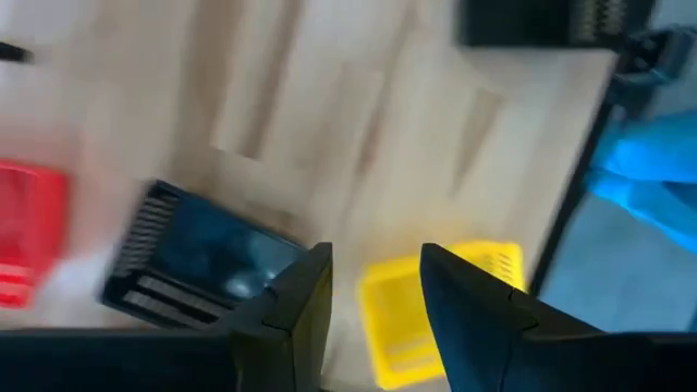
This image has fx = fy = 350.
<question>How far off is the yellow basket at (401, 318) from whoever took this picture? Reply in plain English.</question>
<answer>Roughly 37.1cm from the viewpoint.</answer>
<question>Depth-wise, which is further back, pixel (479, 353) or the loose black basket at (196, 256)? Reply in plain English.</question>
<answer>The loose black basket at (196, 256), it's more distant.</answer>
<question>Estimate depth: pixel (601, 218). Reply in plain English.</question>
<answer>124.0cm or so.</answer>
